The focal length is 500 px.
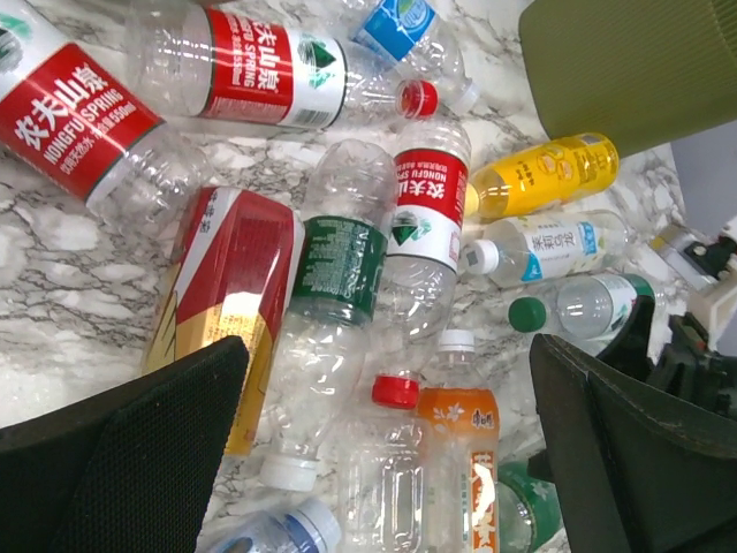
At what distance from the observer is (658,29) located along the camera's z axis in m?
0.436

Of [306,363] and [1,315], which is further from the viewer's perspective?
[306,363]

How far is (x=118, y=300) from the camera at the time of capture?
297 millimetres

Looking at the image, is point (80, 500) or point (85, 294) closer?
point (80, 500)

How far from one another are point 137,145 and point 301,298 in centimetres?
11.9

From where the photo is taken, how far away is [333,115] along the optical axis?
0.354 m

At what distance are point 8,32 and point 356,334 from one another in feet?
0.746

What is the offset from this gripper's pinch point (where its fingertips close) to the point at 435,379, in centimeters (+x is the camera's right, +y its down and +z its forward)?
(5.1, 6.5, 26.1)

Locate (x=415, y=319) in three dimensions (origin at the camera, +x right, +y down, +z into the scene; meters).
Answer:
(0.037, 0.034, 0.386)

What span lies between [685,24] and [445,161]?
0.262 metres

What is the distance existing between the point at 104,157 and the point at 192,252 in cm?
6.1

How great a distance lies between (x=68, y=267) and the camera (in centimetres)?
28.7

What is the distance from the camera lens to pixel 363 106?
0.372 metres

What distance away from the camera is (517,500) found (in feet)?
1.175

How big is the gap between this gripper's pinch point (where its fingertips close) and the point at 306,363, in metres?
0.186

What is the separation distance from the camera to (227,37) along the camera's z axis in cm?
29.6

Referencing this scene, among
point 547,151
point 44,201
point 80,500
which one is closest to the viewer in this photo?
point 80,500

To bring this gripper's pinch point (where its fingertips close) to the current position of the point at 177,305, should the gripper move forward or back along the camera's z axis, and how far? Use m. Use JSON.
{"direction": "forward", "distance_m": 0.111}

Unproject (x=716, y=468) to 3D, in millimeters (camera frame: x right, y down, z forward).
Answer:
(43, 24, 58)

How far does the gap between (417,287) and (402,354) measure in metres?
0.072

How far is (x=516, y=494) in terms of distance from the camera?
36.0 centimetres

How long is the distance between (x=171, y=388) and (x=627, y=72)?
522 mm

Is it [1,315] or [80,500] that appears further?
[1,315]

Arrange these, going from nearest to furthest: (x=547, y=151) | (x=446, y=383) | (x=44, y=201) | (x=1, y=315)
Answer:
1. (x=1, y=315)
2. (x=44, y=201)
3. (x=446, y=383)
4. (x=547, y=151)

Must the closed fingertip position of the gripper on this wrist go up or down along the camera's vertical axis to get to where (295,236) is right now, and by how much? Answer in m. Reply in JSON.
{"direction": "up", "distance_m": 0.043}

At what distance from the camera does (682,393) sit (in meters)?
0.247

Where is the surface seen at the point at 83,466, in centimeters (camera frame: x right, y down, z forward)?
(-4.3, 2.9, 7.9)
